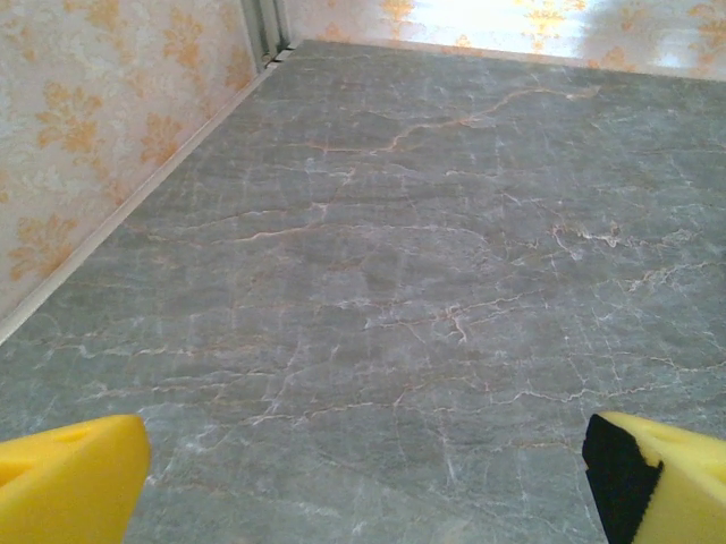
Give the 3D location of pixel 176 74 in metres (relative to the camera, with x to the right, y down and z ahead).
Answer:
(-0.164, -0.180, 0.401)

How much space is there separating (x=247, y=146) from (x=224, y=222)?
8.4 cm

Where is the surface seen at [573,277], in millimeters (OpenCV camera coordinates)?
(117, 2, 240)

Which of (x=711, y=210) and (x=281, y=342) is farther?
(x=711, y=210)

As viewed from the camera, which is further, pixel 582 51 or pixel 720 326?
pixel 582 51

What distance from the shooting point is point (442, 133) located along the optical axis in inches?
13.22

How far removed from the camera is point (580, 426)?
189 millimetres

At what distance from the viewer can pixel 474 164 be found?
1.012 ft

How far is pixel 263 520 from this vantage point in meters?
0.173

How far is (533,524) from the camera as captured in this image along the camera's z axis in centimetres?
16.6

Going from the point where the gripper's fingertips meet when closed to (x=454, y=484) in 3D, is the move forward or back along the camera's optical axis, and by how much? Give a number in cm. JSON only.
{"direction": "forward", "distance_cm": 8.4}

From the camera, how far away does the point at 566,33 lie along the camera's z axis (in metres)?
0.406

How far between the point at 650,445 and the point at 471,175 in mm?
249

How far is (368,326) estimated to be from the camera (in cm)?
22.8

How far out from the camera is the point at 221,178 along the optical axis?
1.036 feet

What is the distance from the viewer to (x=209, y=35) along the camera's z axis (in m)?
0.430

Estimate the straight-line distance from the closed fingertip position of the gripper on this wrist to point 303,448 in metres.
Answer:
0.107

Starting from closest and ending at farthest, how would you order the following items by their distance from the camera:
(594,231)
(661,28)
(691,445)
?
(691,445) < (594,231) < (661,28)

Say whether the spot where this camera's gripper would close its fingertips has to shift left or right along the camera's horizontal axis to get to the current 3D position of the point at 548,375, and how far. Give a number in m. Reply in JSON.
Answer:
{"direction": "right", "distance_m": 0.087}

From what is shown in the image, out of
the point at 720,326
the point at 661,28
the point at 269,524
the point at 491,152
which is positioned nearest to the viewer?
the point at 269,524

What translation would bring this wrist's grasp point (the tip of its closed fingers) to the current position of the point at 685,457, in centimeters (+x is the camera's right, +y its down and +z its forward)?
(5.0, -0.6, -2.4)

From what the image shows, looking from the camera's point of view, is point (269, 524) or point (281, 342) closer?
point (269, 524)

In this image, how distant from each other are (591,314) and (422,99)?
0.753 ft

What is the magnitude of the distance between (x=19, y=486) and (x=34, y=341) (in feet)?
0.686

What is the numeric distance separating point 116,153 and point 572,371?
0.360m

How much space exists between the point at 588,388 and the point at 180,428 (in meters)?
0.184

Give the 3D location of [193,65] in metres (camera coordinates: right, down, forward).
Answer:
(-0.155, -0.196, 0.418)
